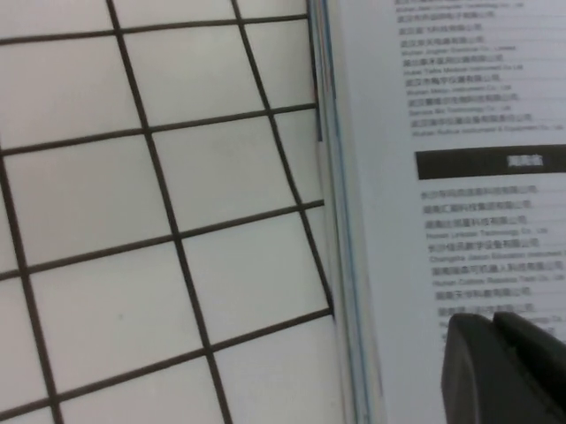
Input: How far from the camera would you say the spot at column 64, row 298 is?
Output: 0.196 meters
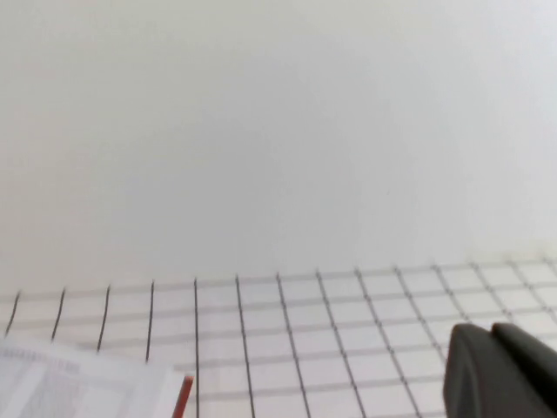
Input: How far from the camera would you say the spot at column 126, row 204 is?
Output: 0.541 meters
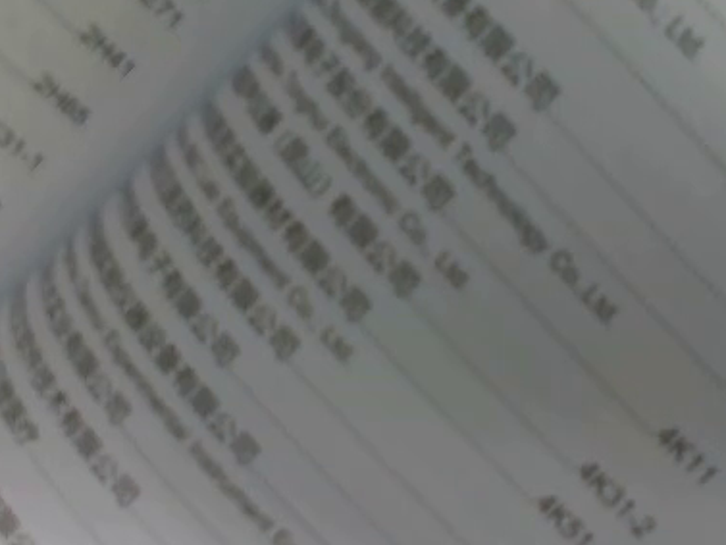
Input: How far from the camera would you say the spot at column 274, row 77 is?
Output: 0.130 meters
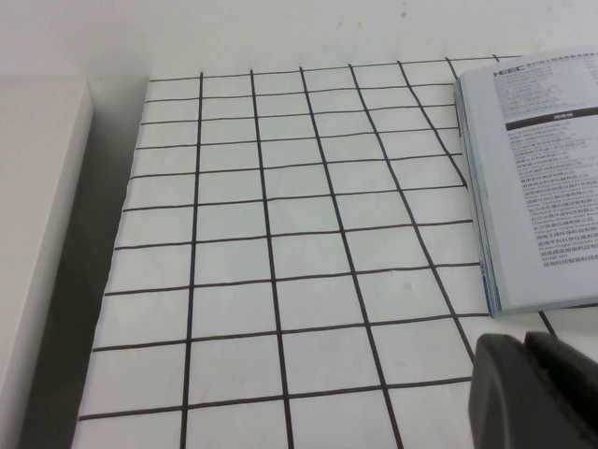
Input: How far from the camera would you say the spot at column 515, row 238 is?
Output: 0.364 meters
